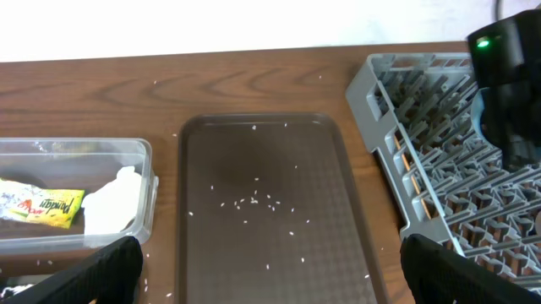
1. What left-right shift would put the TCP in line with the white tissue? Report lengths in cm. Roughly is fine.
left by 23 cm
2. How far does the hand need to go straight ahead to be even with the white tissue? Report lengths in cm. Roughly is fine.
roughly 25 cm
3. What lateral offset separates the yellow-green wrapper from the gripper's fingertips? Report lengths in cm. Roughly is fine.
left by 33 cm
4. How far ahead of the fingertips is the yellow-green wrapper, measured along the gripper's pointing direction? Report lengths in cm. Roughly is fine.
roughly 24 cm
